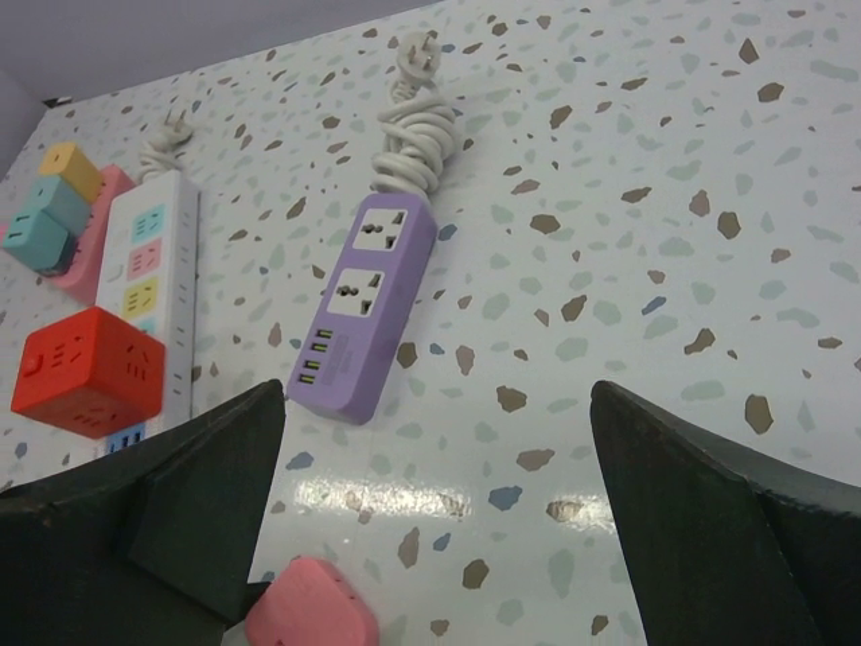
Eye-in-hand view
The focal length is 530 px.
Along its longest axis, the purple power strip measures 16cm.
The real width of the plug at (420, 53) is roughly 3cm.
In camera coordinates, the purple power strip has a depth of 33cm.
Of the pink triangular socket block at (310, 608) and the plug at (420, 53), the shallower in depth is the pink triangular socket block.
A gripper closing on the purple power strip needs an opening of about 6cm.
